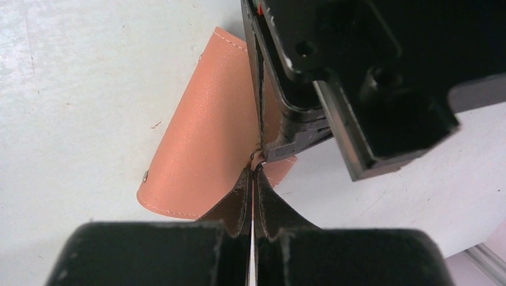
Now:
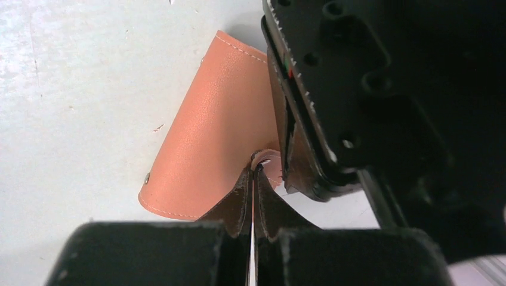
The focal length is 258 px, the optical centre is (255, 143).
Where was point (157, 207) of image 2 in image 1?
[156, 205]
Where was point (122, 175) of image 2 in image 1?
[120, 173]
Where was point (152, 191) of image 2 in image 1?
[150, 189]
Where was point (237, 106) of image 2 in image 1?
[235, 103]
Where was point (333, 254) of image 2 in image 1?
on the gripper
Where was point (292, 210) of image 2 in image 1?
on the gripper
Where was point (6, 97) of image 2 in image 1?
[3, 94]
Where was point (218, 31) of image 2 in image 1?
[216, 28]
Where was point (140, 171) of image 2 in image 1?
[138, 169]
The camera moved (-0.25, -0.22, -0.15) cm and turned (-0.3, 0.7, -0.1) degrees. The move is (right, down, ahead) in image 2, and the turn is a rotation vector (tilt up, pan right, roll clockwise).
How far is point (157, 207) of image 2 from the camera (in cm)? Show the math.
In image 1: (156, 205)
Lens distortion: small
Without the rotation = (156, 205) rotated by (0.3, -0.7, 0.1) degrees = (152, 204)
Disparity in x = 152 - 157 = -5 px, too small to triangulate
Estimated depth ≈ 14.7 cm
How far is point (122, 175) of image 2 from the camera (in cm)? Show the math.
In image 1: (120, 173)
Lens distortion: small
Without the rotation = (120, 173) rotated by (0.3, -0.7, 0.1) degrees = (116, 172)
Disparity in x = 116 - 122 = -6 px, too small to triangulate
Estimated depth ≈ 15.0 cm
